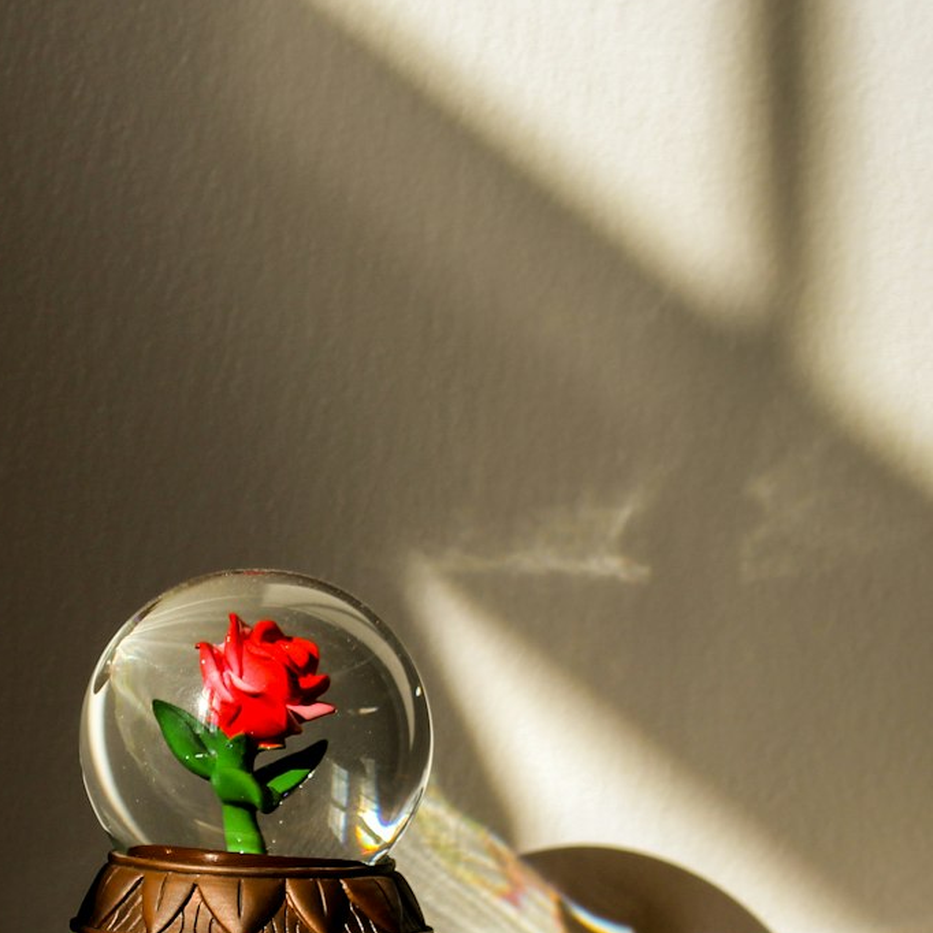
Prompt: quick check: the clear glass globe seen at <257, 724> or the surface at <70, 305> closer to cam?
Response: The clear glass globe seen at <257, 724>

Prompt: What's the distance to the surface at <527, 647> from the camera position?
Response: 42.4 cm

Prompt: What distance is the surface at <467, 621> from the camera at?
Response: 42.4 cm

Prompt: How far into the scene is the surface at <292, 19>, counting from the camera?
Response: 42.6 cm

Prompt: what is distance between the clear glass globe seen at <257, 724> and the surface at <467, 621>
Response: 7.3 cm

